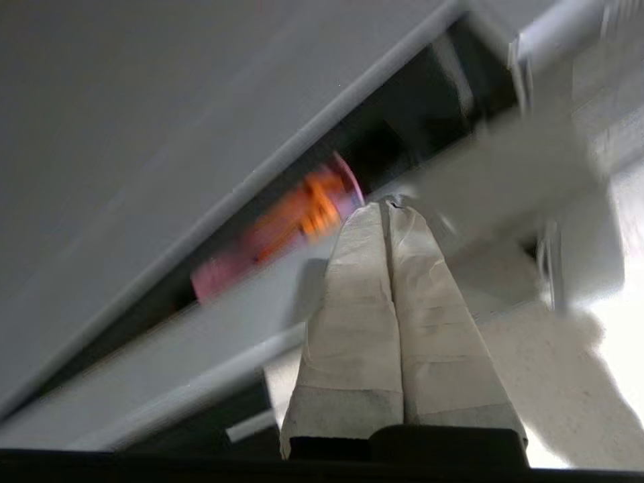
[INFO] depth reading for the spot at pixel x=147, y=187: 201 millimetres.
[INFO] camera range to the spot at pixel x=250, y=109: 172 millimetres.
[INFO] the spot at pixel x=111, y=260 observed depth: 209 millimetres.
